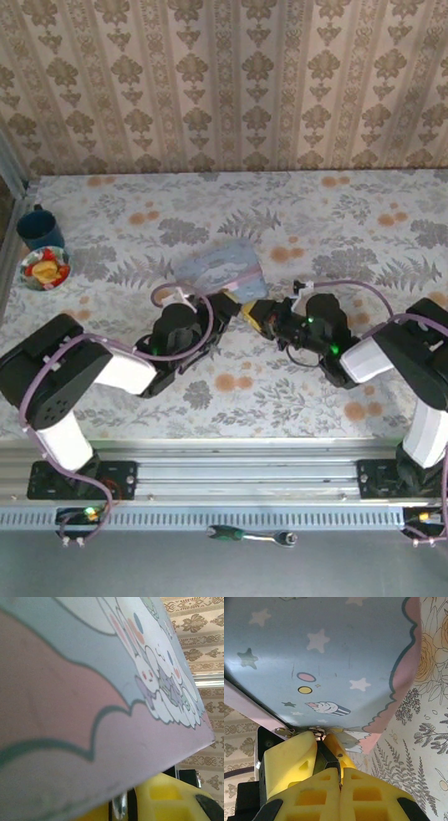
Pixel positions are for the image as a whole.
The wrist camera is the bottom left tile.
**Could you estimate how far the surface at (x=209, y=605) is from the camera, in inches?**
Approximately 18.5 inches.

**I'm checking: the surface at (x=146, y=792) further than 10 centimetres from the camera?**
No.

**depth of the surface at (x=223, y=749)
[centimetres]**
Approximately 63.0 centimetres.

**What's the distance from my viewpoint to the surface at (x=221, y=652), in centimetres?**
Approximately 61.4 centimetres.

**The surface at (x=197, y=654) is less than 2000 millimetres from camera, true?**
Yes.

